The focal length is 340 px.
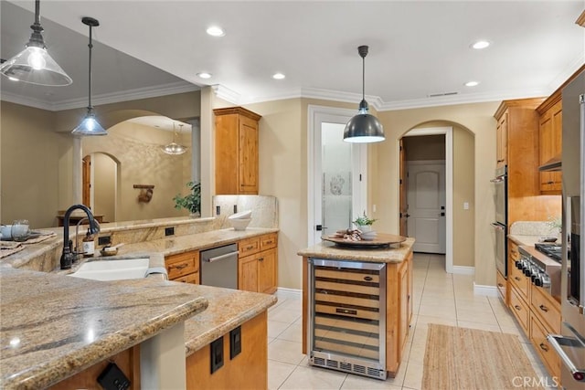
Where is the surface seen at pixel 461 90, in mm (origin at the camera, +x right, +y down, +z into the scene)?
(2258, -1395, 4535)

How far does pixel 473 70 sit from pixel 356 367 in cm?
336

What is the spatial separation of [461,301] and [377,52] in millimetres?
3272

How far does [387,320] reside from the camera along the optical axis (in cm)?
246

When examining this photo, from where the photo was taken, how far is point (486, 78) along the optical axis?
4055mm

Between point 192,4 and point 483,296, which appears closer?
point 192,4

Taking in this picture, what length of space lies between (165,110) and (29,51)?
3.05 m

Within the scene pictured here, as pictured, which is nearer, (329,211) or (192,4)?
(192,4)

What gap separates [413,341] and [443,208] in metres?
4.90

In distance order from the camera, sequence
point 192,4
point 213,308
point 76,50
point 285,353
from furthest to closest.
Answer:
point 76,50 > point 285,353 > point 192,4 > point 213,308

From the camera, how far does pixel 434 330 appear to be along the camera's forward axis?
344 cm

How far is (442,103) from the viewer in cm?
491

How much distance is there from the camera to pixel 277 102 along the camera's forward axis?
4680 mm

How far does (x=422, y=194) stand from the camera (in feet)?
25.1

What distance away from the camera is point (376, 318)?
2.51m

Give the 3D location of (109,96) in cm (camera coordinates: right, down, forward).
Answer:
(-289, -156, 534)

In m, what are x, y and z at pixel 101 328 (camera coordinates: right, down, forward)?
(-0.37, 0.26, 0.66)

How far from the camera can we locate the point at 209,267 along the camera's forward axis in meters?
3.33

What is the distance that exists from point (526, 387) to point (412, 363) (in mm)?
771

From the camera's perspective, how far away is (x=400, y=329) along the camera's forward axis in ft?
8.45

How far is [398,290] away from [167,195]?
754cm

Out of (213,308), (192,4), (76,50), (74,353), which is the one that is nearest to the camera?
(74,353)

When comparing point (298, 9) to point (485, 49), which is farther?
point (485, 49)
